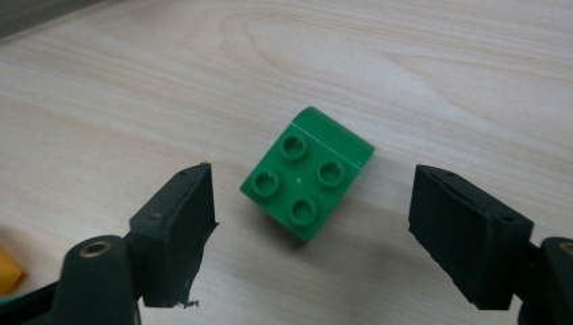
In this picture, how far from the camera is the green brick? Report lengths in cm. Number only.

10.5

What width must the gripper clear to close on the green brick? Report lengths in cm. Number only.

4.3

